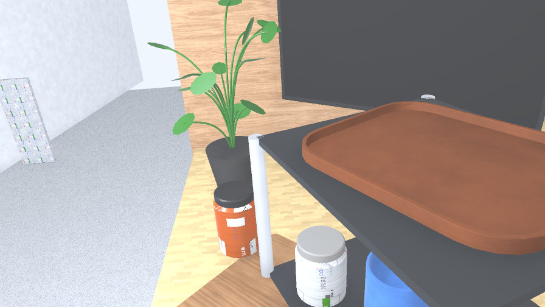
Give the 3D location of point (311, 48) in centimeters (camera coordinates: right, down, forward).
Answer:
(9.4, -25.1, 95.4)

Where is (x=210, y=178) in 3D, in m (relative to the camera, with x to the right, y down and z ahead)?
(-0.150, 0.060, 0.967)

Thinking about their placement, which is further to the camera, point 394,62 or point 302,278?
point 394,62

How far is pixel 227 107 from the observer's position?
849 millimetres

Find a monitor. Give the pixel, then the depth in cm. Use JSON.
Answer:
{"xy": [416, 54], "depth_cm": 83.0}

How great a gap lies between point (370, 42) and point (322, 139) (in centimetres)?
44.1

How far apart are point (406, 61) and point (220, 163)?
17.64 inches

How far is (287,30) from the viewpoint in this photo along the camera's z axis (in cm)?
96.9

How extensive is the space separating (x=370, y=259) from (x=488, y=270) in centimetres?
24.1

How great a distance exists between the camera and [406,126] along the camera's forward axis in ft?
1.790

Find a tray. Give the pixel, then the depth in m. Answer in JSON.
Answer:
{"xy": [443, 171], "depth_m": 0.430}

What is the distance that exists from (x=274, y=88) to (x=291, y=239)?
470 millimetres

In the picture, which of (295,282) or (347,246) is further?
(347,246)

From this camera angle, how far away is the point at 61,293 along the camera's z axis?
1.848m

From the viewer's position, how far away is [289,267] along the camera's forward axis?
65.7cm

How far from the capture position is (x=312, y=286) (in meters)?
0.557

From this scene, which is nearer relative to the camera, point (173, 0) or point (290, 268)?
point (290, 268)

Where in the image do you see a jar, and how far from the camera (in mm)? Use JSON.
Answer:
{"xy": [321, 266], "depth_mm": 539}

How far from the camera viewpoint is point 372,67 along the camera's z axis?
89.3cm

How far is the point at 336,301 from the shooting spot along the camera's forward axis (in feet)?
1.874
